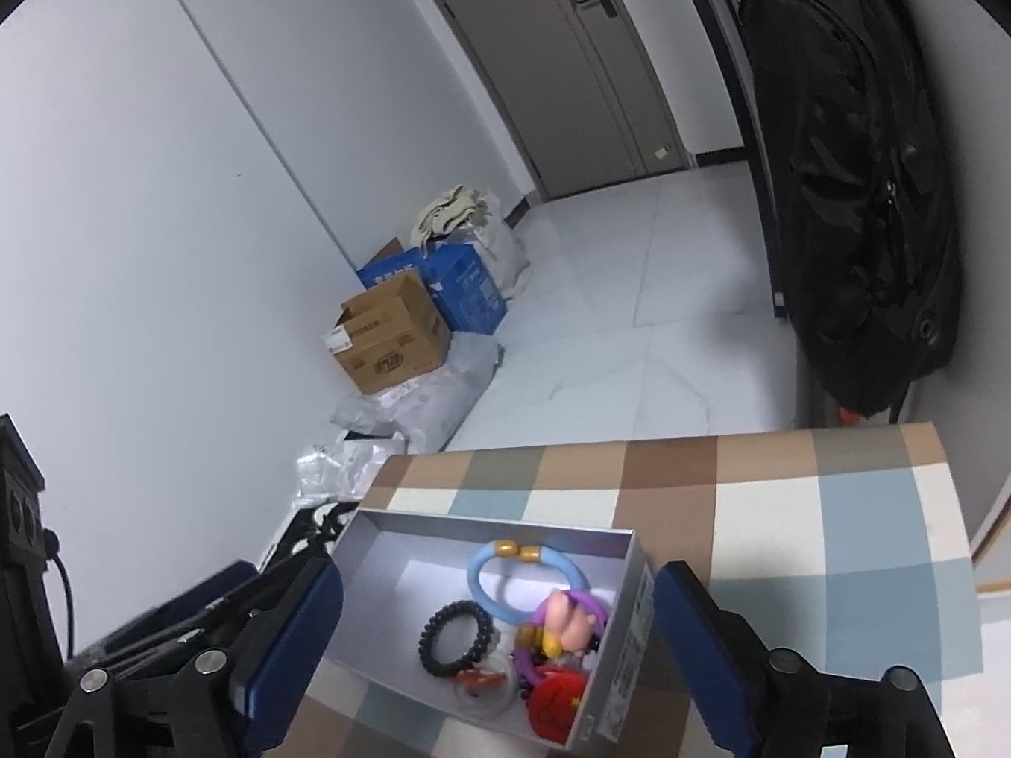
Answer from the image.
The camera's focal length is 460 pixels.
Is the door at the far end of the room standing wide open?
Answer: No, the door at the far end of the room is closed.
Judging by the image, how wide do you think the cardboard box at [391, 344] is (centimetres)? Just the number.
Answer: 29.7
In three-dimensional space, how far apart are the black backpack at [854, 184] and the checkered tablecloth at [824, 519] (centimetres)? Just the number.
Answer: 24.6
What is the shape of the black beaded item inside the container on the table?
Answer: The black beaded item is ring-shaped.
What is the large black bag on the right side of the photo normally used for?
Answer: It is normally used for carrying personal belongings.
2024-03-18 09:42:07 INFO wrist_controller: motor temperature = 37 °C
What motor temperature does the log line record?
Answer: The log line records a motor temperature of 37 °C.
